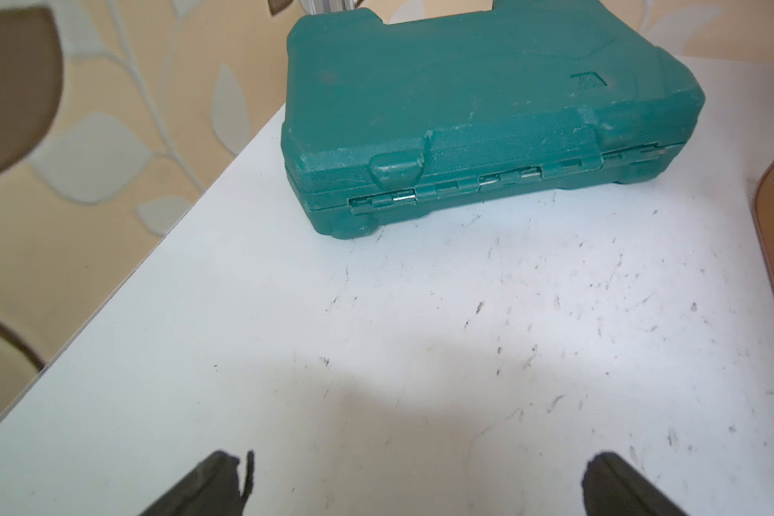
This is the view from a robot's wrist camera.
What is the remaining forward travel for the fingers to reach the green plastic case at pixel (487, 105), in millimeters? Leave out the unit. 155
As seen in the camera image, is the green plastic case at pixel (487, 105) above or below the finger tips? above
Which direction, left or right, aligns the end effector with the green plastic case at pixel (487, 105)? right
